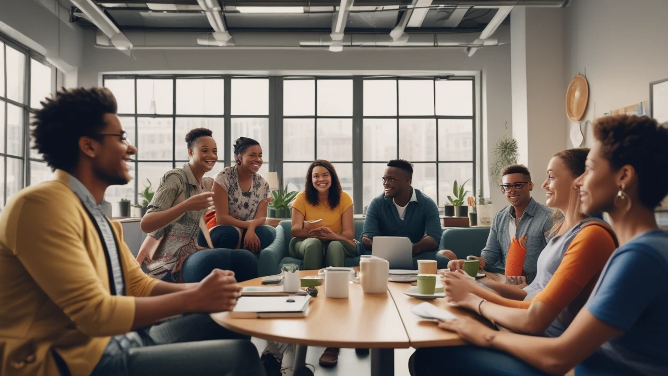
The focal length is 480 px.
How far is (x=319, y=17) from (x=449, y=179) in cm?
309

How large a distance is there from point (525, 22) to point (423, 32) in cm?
154

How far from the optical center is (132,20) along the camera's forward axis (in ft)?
22.4

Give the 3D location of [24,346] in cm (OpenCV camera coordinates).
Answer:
(-68, 35, 107)

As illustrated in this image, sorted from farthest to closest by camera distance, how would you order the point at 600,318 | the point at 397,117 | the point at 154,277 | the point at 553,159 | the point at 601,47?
1. the point at 397,117
2. the point at 601,47
3. the point at 154,277
4. the point at 553,159
5. the point at 600,318

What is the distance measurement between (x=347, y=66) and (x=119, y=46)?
3104mm

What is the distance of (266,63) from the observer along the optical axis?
718cm

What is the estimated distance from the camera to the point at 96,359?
1.14 m

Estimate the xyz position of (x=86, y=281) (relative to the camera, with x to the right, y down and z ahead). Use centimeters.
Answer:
(-55, 21, 107)

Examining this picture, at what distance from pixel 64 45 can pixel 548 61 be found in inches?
248

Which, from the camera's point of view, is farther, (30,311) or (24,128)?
(24,128)

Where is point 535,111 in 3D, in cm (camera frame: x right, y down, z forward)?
(249, -94, 596)

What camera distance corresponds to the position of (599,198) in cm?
117

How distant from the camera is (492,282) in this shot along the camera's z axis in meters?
1.86

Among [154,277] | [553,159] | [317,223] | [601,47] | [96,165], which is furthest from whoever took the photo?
[601,47]

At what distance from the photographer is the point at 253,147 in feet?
11.9

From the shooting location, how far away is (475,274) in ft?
6.87

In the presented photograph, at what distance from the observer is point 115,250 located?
1.33 meters

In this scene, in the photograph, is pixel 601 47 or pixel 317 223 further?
pixel 601 47

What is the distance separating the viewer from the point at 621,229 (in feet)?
3.76

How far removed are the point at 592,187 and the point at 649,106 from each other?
385 cm

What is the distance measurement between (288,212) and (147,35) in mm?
3263

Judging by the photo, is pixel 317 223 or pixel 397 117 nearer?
pixel 317 223
